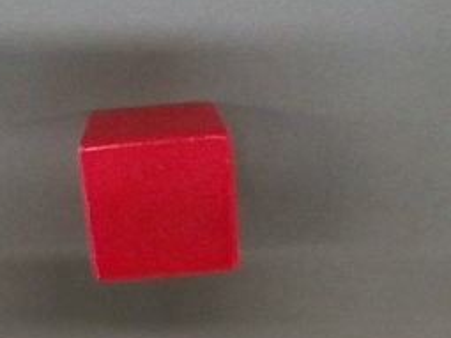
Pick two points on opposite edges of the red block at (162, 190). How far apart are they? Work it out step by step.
Real size ≈ 4.8 cm
Opposite edges: (84, 197), (232, 184)
Size in pixels = √((232 - 84)² + (197 - 184)²) = 149 px
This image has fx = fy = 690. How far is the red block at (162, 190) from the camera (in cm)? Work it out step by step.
Distance from the camera = focal length × real size / size in pixels = 690 × 4.8 / 149 = 22.2 cm
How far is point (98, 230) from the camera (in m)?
0.223
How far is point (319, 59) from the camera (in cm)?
26.0
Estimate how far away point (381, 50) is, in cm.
26.0
